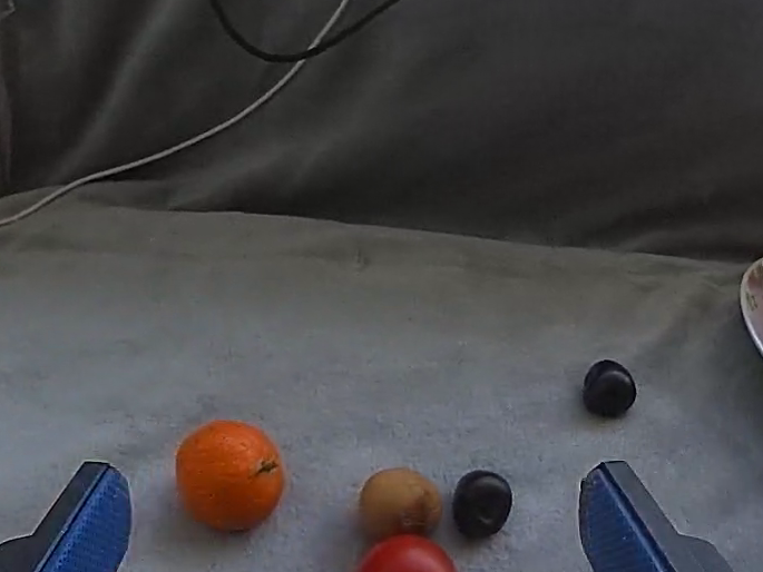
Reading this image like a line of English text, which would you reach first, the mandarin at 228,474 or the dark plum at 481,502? the mandarin
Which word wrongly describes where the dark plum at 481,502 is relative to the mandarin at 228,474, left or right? left
